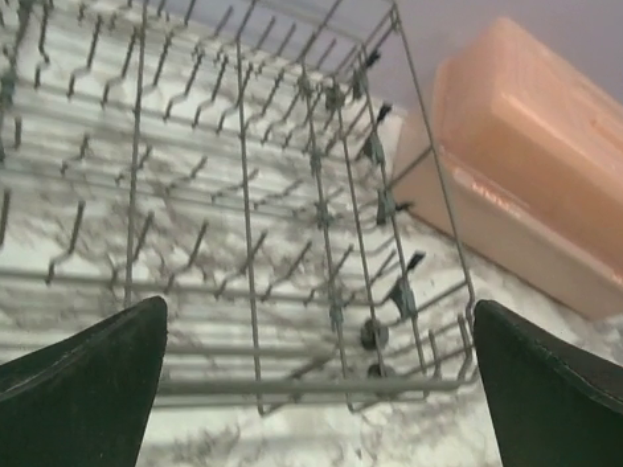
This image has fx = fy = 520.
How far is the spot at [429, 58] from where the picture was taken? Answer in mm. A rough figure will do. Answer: 730 millimetres
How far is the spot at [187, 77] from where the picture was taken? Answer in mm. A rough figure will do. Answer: 620 millimetres
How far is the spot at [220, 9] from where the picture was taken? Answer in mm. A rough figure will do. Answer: 661 millimetres
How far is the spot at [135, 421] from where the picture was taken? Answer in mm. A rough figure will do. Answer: 128 millimetres
